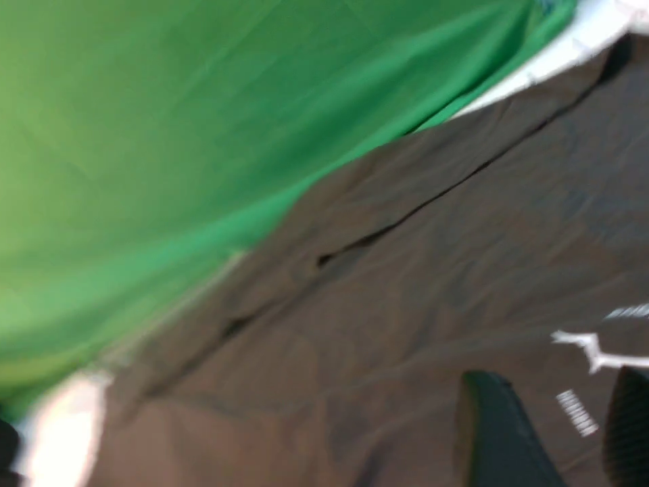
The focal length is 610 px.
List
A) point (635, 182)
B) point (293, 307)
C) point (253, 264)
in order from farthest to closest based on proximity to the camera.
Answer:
point (253, 264) → point (293, 307) → point (635, 182)

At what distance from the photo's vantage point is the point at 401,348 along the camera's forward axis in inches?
16.38

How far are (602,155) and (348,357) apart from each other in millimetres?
227

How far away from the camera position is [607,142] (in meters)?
0.425

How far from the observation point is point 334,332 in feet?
1.594

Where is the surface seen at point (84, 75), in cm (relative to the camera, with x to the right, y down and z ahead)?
(-24.1, -16.9, 62.6)

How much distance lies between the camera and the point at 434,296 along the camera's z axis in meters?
0.433

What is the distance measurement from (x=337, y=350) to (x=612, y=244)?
0.686ft

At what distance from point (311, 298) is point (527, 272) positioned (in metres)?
0.218

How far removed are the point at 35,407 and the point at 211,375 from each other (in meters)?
0.362

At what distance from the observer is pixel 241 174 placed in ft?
2.219

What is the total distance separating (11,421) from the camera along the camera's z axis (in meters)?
0.798

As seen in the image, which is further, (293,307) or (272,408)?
(293,307)

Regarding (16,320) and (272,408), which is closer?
(272,408)

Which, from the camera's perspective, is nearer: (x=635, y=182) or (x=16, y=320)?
(x=635, y=182)

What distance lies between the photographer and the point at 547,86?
52.8cm

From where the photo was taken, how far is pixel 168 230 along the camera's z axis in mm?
710

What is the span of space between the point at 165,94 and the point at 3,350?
399 millimetres

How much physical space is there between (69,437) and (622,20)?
0.674 meters

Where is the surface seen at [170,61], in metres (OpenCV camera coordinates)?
(-0.154, -0.181, 0.620)

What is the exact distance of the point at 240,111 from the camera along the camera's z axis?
2.111 feet

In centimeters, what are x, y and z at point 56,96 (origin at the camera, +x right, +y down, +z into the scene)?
(-27.3, -15.0, 63.4)

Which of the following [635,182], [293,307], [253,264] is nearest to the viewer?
[635,182]
